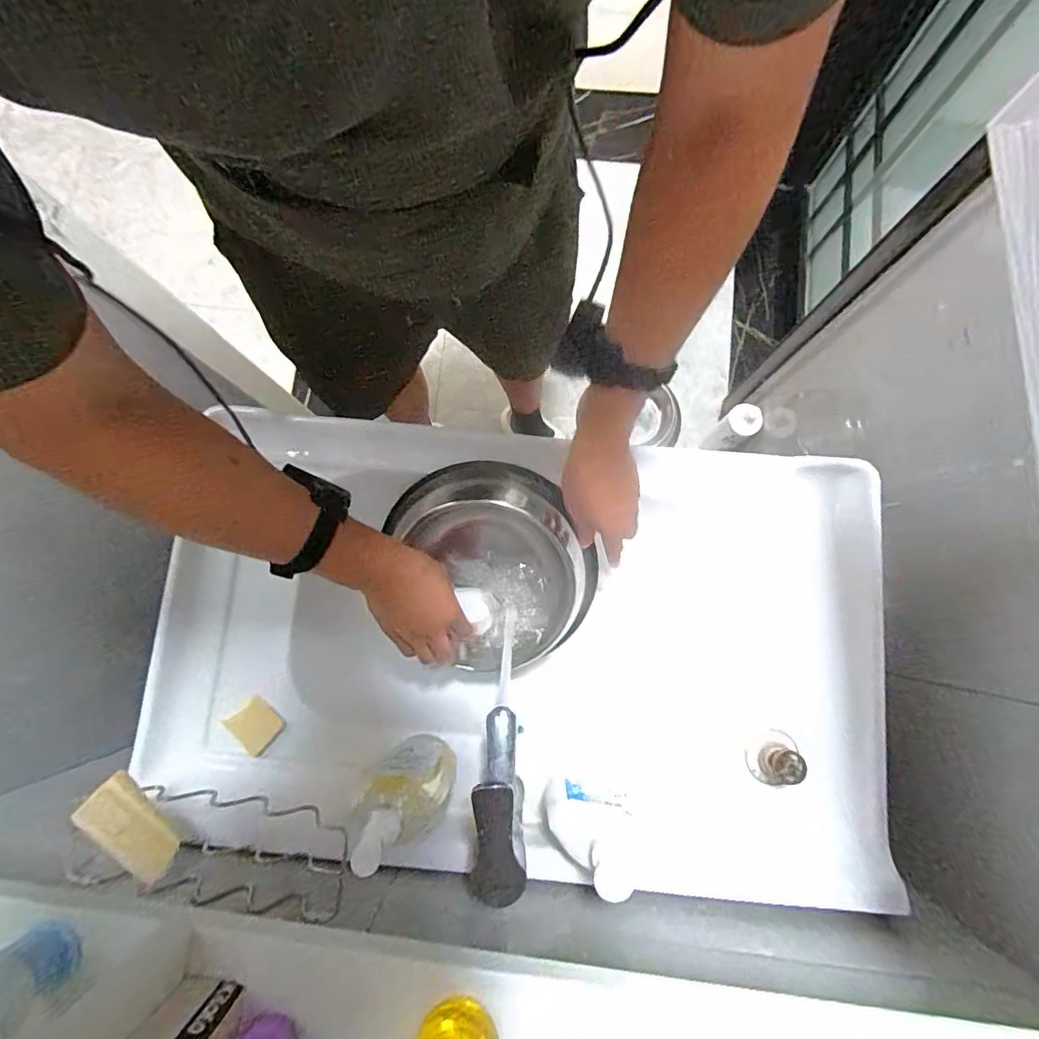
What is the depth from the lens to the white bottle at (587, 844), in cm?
48.5
